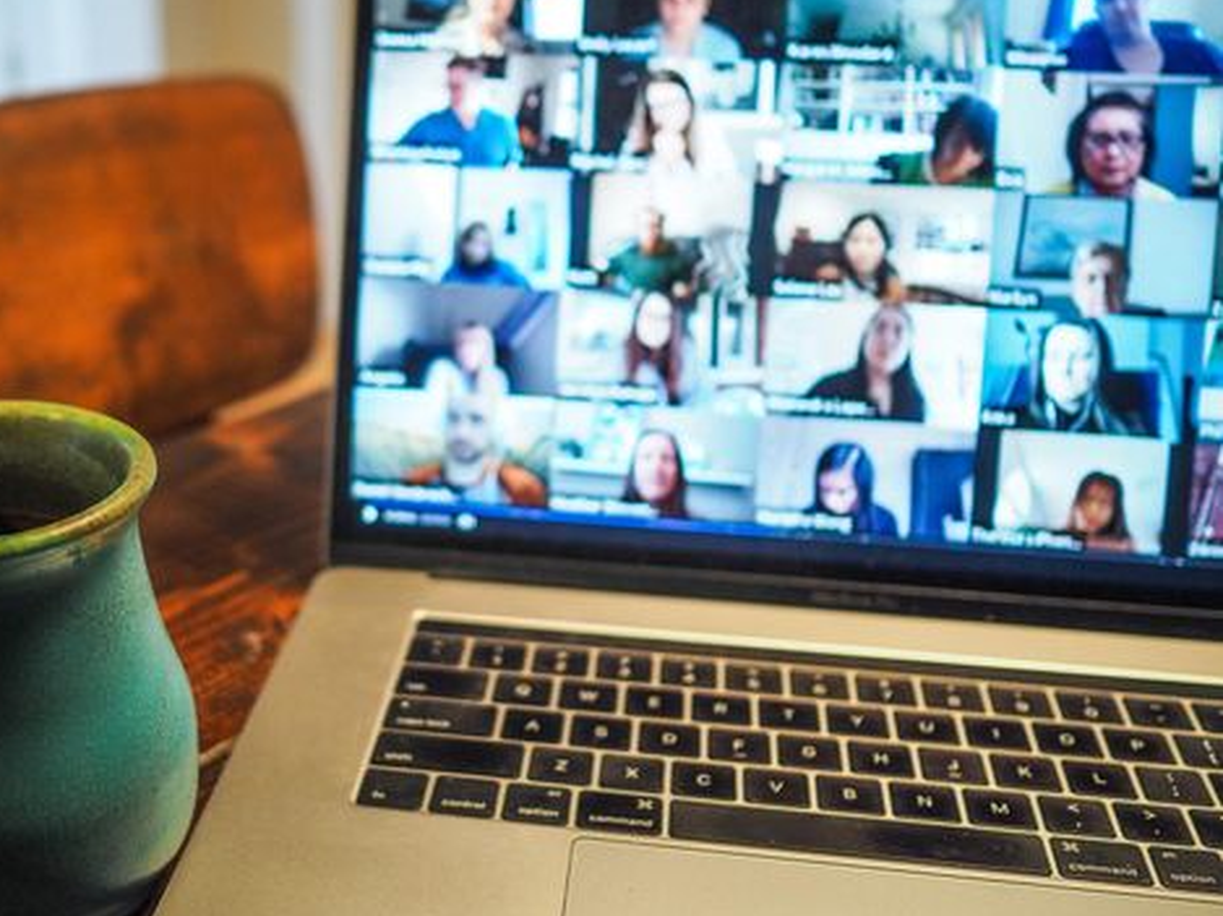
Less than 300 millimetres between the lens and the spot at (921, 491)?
no

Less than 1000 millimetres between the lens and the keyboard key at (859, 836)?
yes

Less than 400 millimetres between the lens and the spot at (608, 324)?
no

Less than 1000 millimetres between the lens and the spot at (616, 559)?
yes

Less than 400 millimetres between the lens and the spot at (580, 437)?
no

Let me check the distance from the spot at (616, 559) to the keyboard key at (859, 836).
The distance is about 0.134 metres.

